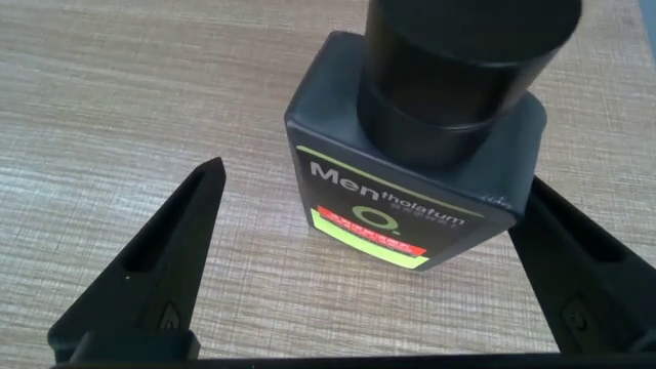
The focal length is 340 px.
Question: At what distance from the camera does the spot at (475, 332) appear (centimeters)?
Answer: 14.7cm.

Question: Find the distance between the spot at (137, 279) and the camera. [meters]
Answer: 0.071m.

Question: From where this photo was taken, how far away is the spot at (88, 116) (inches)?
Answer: 7.2in.

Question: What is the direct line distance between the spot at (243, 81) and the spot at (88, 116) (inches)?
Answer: 3.4in.

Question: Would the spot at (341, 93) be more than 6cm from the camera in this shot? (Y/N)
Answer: Y.

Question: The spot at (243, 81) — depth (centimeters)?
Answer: 18.8cm.

